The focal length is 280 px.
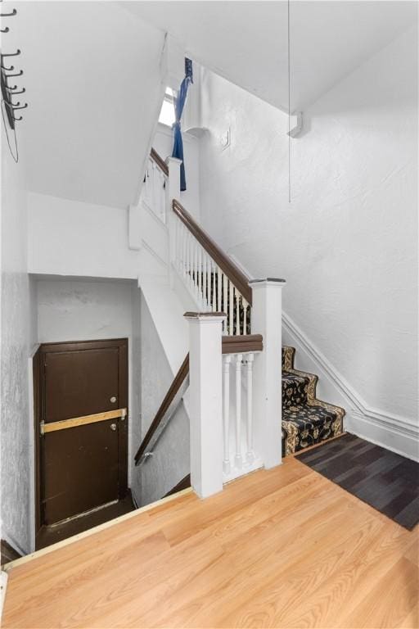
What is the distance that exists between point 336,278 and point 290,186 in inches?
41.8

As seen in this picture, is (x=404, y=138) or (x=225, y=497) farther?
(x=404, y=138)

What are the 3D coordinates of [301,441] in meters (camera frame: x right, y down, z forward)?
(0.65, 0.90, 1.96)

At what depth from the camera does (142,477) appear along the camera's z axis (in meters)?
3.15

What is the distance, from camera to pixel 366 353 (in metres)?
2.10

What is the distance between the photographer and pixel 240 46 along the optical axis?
1910mm

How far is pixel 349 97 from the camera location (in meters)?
2.16

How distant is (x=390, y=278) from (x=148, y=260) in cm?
218

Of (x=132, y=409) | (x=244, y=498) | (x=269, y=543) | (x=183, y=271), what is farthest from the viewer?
(x=132, y=409)

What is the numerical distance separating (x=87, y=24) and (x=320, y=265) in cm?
226

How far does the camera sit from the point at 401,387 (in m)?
1.91

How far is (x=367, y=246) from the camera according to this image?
6.79 feet

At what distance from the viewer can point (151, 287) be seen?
9.53ft

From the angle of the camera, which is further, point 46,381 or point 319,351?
point 46,381

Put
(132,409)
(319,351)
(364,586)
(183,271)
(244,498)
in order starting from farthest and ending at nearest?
(132,409) → (183,271) → (319,351) → (244,498) → (364,586)

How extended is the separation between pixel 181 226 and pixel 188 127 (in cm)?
237

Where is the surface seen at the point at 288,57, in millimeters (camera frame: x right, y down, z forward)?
(571, -1856, 1999)

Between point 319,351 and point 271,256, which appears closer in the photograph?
point 319,351

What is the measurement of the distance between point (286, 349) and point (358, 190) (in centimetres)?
145

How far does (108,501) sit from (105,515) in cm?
13

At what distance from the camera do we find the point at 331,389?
2.30 m

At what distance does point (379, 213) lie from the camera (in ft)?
6.51

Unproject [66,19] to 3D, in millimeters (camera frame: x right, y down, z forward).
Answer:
(-814, -1683, 1576)
